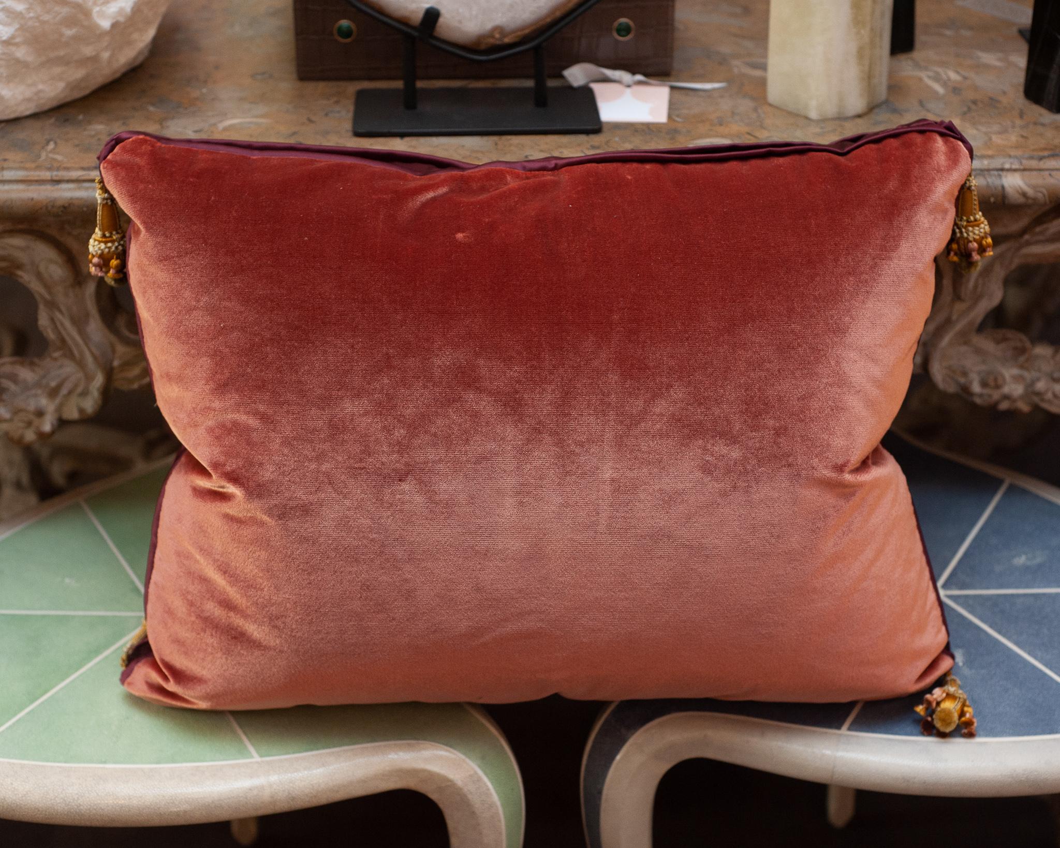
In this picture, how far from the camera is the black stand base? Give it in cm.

111.6

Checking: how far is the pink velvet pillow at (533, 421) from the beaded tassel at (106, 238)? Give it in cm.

28.9

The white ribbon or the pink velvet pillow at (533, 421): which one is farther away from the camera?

white ribbon

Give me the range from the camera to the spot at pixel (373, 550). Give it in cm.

89.6

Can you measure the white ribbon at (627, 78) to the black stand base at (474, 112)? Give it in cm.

12.4

